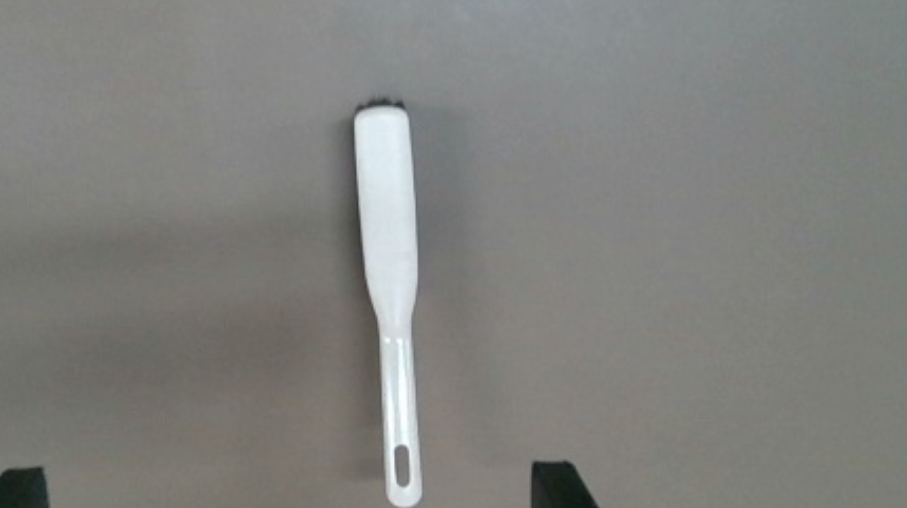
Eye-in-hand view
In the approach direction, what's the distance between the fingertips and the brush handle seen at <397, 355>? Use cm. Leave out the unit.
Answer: 41.0
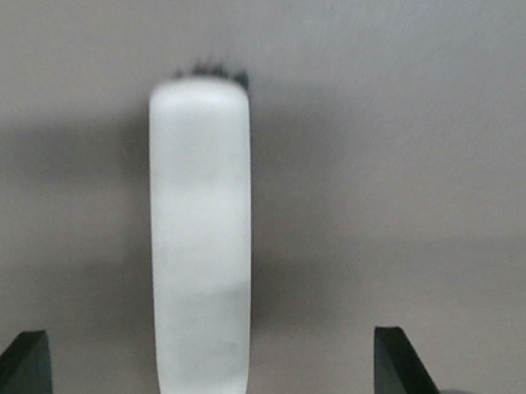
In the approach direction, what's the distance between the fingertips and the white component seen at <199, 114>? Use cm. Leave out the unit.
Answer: 5.3
